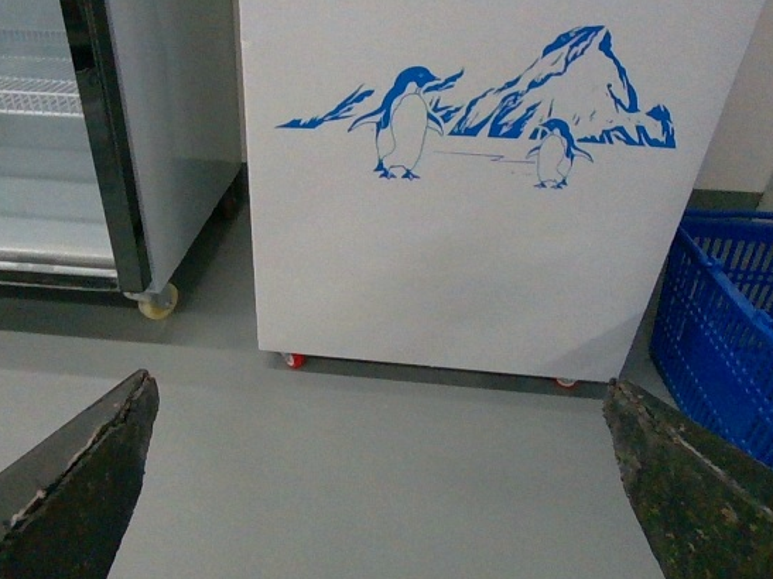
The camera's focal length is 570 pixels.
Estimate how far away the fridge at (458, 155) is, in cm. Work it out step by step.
True size ≈ 49.8 cm
Endpoints: (248, 155), (703, 155)
Size in pixels = 703 - 248 = 455 px
Distance from the camera = focal length × true size / size in pixels = 570 × 49.8 / 455 = 62.4 cm
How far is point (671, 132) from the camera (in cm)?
58.2
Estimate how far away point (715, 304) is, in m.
0.705
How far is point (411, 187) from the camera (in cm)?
65.3
